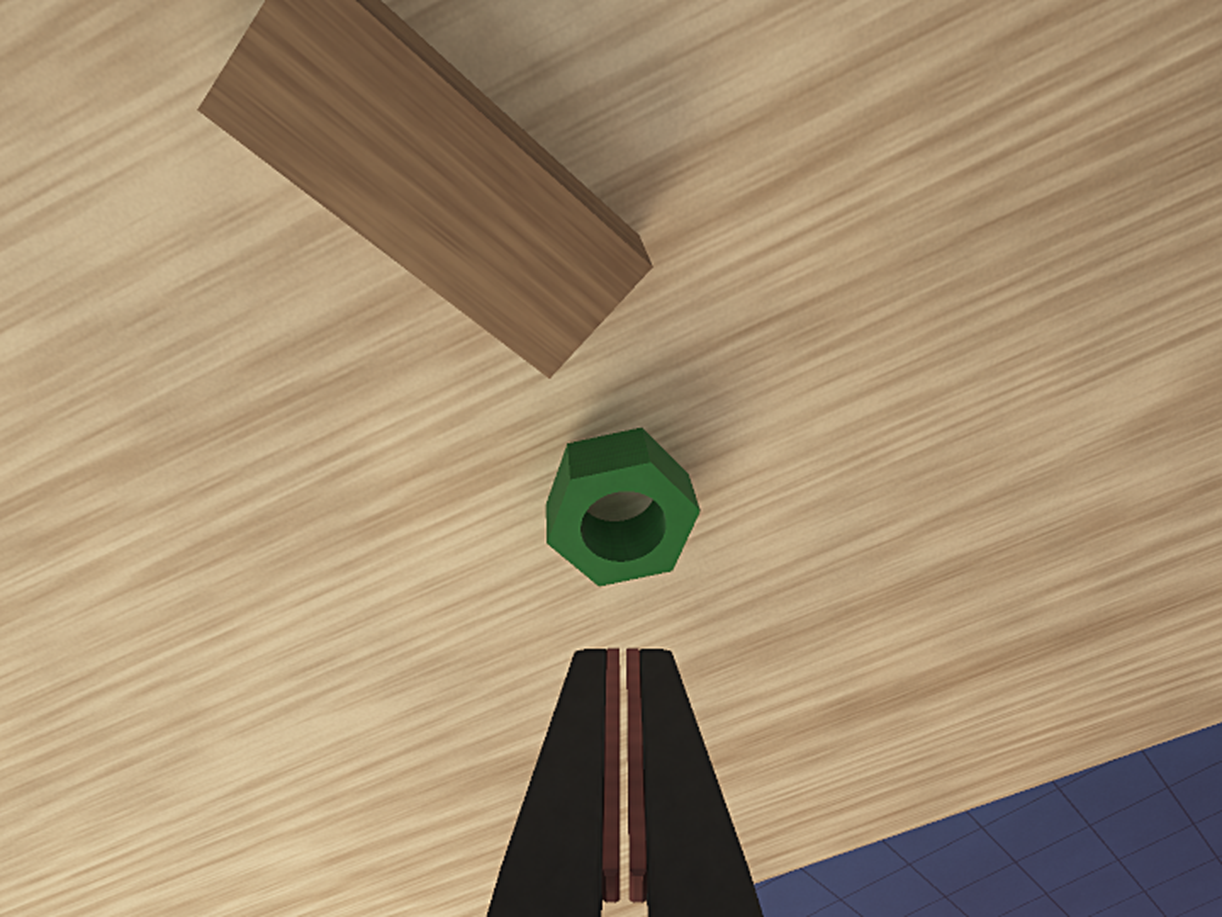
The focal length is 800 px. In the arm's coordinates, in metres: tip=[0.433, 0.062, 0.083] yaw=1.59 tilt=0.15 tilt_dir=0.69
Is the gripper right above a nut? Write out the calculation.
Nut: at (630, 537)
Going straight down, the gripper lands at: (591, 427)
Error right in the image ≈ 0.007 m
Error up in the image ≈ -0.021 m
Image right, in the arm's axes = (cos(yaw), sin(yaw)) = (cos(1.59), sin(1.59)) = (-0.019, 1.000)
Image up, in the arm's axes = (-sin(yaw), cos(yaw)) = (-1.000, -0.019)
Move = error right × image right + error up × image up = 0.007 × (-0.019, 1.000) + (-0.021) × (-1.000, -0.019) = (0.021, 0.007) m
New position = tip + move = (0.433, 0.062) + (0.021, 0.007) = (0.454, 0.069) m
Distance to move = √(0.021² + 0.007²) = 0.022 m
Lined up (within 0.02 m)? 0.022 ≥ 0.02, so no
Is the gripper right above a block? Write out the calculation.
Block: at (428, 172)
Going straight down, the gripper lands at: (591, 427)
Error right in the image ≈ -0.022 m
Error up in the image ≈ 0.052 m
Image right, in the arm's axes = (cos(yaw), sin(yaw)) = (cos(1.59), sin(1.59)) = (-0.019, 1.000)
Image up, in the arm's axes = (-sin(yaw), cos(yaw)) = (-1.000, -0.019)
Move = error right × image right + error up × image up = -0.022 × (-0.019, 1.000) + 0.052 × (-1.000, -0.019) = (-0.052, -0.023) m
New position = tip + move = (0.433, 0.062) + (-0.052, -0.023) = (0.381, 0.039) m
Distance to move = √((-0.052)² + (-0.023)²) = 0.057 m
Lined up (within 0.02 m)? 0.057 ≥ 0.02, so no
